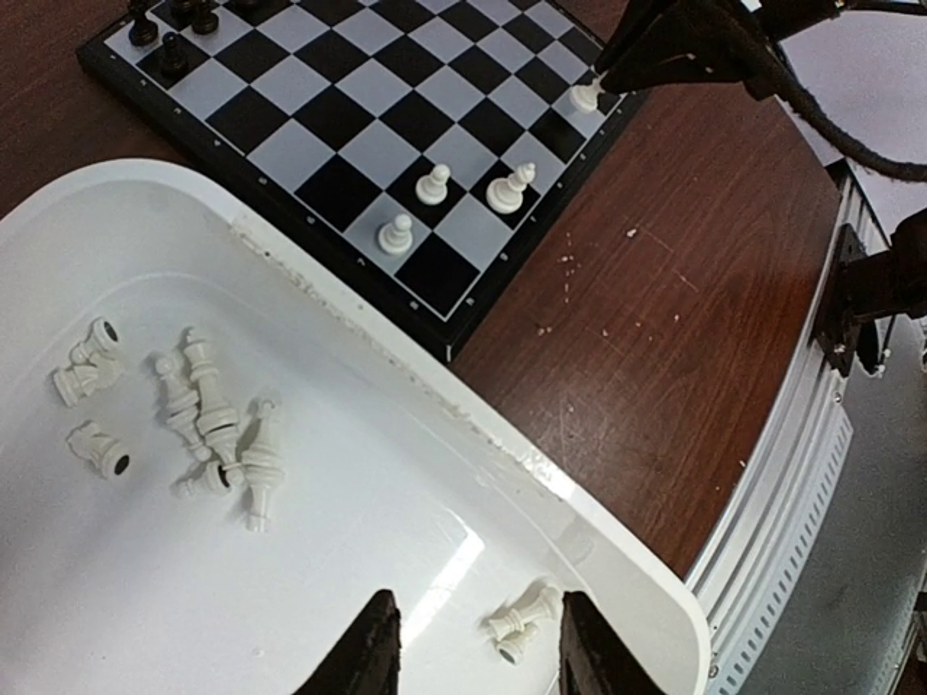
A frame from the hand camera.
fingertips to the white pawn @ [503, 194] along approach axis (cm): 19.3
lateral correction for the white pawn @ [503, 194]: right
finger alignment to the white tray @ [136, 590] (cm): left 15.4 / down 7.5
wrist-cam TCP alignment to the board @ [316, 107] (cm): left 8.6 / up 11.6
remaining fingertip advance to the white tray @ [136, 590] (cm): 4.5
